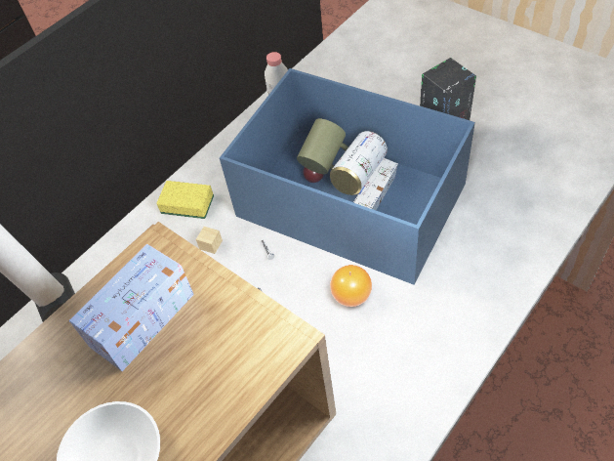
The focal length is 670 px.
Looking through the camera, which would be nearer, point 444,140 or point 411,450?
point 411,450

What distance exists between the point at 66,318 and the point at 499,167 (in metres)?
0.872

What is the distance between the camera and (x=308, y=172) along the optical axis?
1325 millimetres

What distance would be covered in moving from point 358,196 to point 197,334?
504 millimetres

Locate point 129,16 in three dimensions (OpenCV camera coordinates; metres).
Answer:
(-0.388, -0.468, 1.473)

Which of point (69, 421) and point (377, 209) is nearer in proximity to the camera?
point (69, 421)

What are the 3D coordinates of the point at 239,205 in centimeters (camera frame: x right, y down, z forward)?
(-12.9, -4.8, 128.4)

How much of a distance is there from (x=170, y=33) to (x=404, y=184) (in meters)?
0.691

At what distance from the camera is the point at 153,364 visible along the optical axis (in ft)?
2.767

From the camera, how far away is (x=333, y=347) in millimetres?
1136

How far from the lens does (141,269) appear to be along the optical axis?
0.844 metres

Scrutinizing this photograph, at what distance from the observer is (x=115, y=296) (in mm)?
823

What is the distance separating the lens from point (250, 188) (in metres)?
1.215

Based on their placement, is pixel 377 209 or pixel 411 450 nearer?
pixel 411 450

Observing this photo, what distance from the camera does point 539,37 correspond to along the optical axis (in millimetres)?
1565

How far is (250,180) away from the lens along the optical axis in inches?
47.03

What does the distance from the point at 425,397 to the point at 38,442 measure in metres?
0.578
